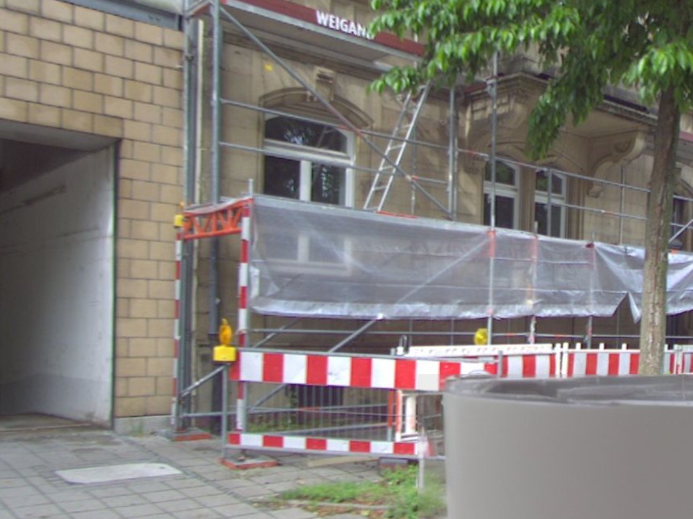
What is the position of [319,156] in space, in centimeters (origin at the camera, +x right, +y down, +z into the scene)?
(-31, -124, 1046)

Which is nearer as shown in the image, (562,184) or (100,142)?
(100,142)

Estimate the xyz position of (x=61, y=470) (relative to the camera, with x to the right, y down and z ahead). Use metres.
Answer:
(-2.39, 1.72, 7.00)

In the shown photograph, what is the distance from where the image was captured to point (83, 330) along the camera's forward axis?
31.9ft

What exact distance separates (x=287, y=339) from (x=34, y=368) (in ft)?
12.9

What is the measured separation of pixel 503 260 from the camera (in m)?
9.31

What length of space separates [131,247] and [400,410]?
3914mm

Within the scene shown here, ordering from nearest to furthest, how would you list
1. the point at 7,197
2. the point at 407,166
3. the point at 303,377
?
the point at 303,377 < the point at 407,166 < the point at 7,197

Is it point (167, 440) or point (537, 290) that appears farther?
point (537, 290)

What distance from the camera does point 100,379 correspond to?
30.1ft

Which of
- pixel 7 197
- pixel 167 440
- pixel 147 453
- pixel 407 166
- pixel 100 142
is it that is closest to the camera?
pixel 147 453

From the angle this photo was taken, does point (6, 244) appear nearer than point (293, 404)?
No

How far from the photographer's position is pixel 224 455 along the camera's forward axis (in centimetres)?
765

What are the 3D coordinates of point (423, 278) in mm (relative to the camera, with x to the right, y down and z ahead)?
(837, 202, 8630)

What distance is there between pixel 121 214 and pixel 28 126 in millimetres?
1157

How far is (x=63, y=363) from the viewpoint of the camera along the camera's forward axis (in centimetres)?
1037

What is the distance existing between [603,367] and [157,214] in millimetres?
5115

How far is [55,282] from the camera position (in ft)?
35.2

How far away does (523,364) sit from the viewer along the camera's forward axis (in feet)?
26.2

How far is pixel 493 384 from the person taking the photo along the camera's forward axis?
7.14 m

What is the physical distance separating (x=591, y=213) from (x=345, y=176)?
463cm

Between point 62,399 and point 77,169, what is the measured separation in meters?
2.72

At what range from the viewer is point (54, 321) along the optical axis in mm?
10706
